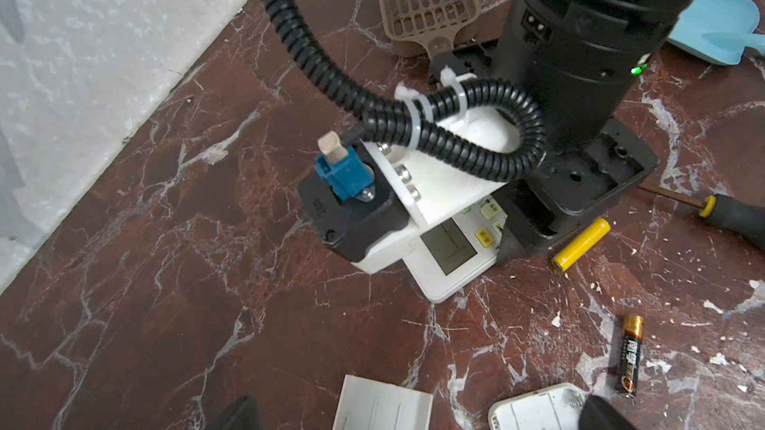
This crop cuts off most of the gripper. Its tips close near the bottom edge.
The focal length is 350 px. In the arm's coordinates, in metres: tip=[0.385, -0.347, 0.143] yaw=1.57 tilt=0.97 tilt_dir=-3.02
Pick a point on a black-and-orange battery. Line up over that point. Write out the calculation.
Black-and-orange battery: pixel (626, 386)
Spot straight below the gripper: (454, 420)
Gap right in the image ≈ 0.096 m
Gap up in the image ≈ 0.014 m
Image right, in the arm's axes = (cos(yaw), sin(yaw)) = (cos(1.57), sin(1.57)) = (0.001, 1.000)
Image up, in the arm's axes = (-sin(yaw), cos(yaw)) = (-1.000, 0.001)
Move = gap right × image right + gap up × image up = 0.096 × (0.001, 1.000) + 0.014 × (-1.000, 0.001) = (-0.014, 0.096) m
Goal = tip + move = (0.385, -0.347) + (-0.014, 0.096) = (0.371, -0.251) m
Length of the move = √((-0.014)² + 0.096²) = 0.097 m
Lined up before moving (within 0.02 m)? 0.097 ≥ 0.02, so no
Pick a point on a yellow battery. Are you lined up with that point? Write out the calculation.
Yellow battery: pixel (570, 251)
Spot straight below the gripper: (454, 420)
Gap right in the image ≈ 0.081 m
Gap up in the image ≈ 0.089 m
Image right, in the arm's axes = (cos(yaw), sin(yaw)) = (cos(1.57), sin(1.57)) = (0.001, 1.000)
Image up, in the arm's axes = (-sin(yaw), cos(yaw)) = (-1.000, 0.001)
Move = gap right × image right + gap up × image up = 0.081 × (0.001, 1.000) + 0.089 × (-1.000, 0.001) = (-0.089, 0.081) m
Goal = tip + move = (0.385, -0.347) + (-0.089, 0.081) = (0.296, -0.266) m
Length of the move = √((-0.089)² + 0.081²) = 0.120 m
Lined up (within 0.02 m)? 0.120 ≥ 0.02, so no
